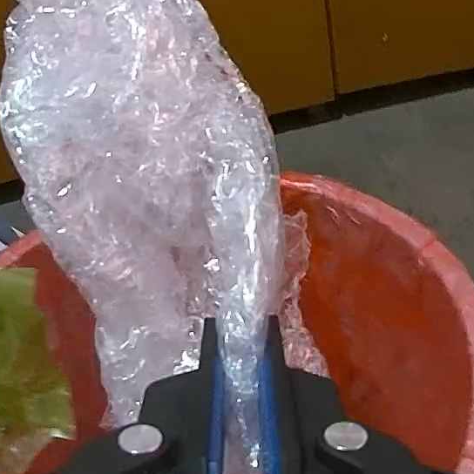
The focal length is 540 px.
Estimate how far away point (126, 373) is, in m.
0.12
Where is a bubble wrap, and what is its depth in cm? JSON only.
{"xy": [138, 140], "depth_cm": 10.9}
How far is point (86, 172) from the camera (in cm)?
10.7
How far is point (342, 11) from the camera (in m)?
1.08
